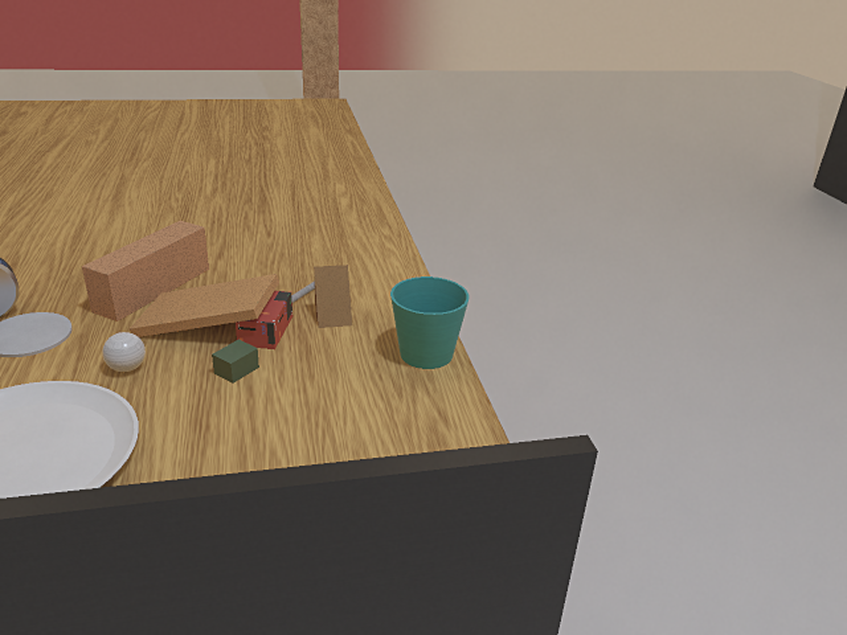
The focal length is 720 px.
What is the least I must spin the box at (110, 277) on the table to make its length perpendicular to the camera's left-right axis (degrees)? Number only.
25
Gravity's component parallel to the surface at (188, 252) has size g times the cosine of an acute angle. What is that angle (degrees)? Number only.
0
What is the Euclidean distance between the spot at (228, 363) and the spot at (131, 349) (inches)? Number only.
4.2
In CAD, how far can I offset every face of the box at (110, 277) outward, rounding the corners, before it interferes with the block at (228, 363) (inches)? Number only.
7.1
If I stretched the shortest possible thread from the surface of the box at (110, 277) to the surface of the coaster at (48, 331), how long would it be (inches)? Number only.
1.2
